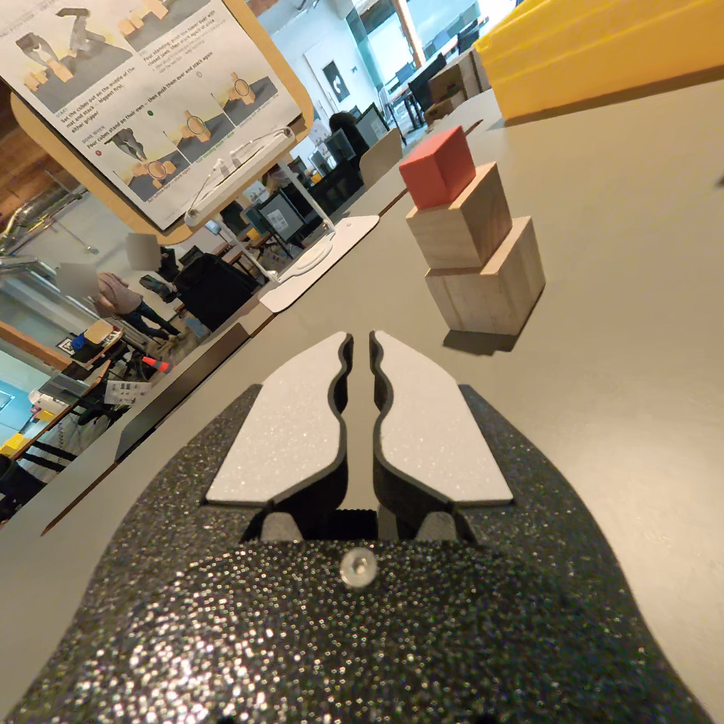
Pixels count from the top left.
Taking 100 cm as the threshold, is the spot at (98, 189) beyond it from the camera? No
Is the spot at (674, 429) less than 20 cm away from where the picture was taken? Yes
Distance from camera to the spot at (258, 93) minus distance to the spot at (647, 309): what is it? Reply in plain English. About 28.9 cm further away.
